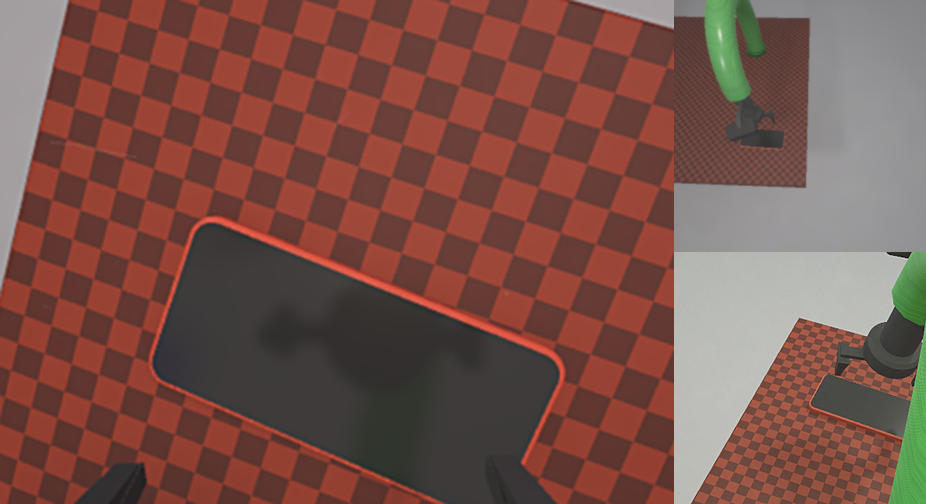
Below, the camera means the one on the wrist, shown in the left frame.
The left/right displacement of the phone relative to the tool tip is 12 millimetres right.
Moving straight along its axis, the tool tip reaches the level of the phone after 59 millimetres.
